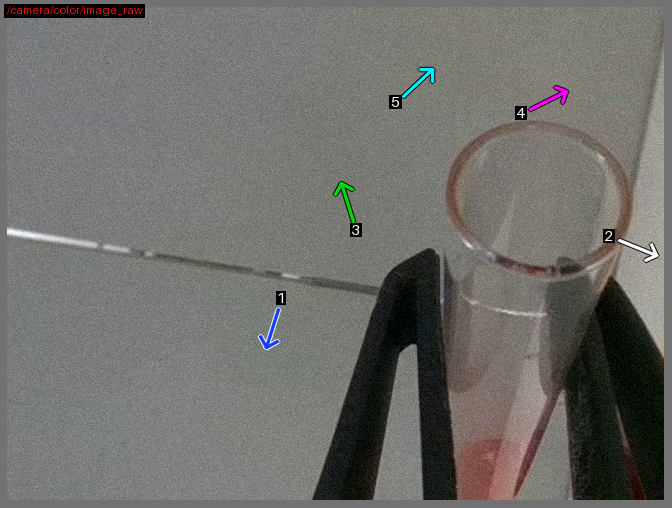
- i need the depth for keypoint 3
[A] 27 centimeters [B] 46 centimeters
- B
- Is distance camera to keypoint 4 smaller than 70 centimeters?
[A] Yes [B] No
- A
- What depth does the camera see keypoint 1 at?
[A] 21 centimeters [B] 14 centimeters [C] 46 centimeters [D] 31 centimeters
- C
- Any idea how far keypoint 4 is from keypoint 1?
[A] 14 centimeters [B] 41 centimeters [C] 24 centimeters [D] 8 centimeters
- C
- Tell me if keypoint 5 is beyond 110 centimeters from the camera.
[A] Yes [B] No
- B
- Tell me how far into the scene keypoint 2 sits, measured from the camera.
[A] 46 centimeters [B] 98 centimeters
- A
